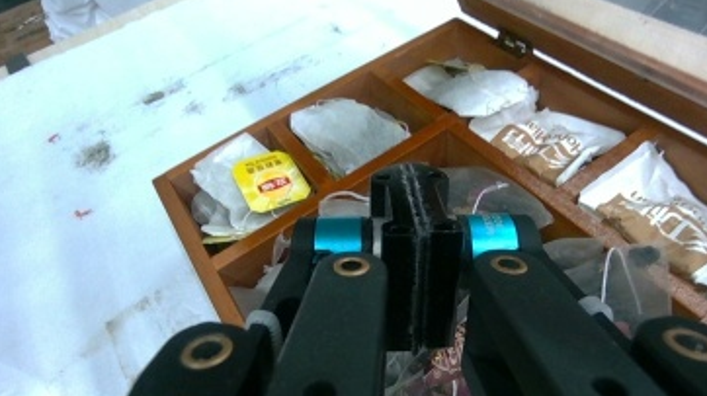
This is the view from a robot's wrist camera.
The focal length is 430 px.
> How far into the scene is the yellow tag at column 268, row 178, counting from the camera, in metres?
0.191 metres
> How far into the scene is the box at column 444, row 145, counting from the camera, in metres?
0.198 metres
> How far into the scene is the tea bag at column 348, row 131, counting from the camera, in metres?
0.202 metres
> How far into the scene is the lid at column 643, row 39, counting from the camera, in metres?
0.164 metres
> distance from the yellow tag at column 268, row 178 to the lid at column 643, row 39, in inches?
6.4 inches
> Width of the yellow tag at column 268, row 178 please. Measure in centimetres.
2.7 centimetres
